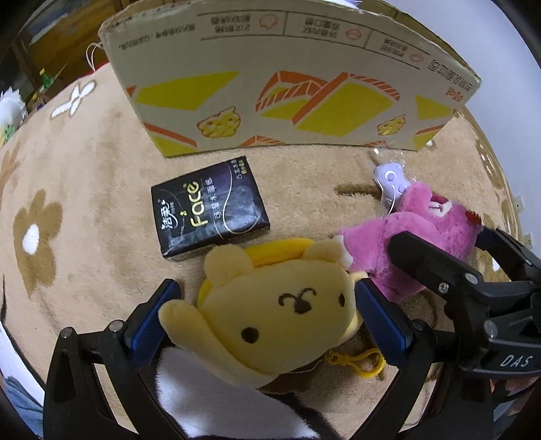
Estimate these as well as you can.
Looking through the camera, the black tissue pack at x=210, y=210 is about 0.110 meters away.
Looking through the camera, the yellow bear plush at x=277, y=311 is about 0.076 meters away.
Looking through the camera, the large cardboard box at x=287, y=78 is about 0.088 meters away.
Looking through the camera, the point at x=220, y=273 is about 0.084 meters away.
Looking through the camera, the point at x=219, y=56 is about 0.070 meters away.
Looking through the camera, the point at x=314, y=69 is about 0.082 meters away.
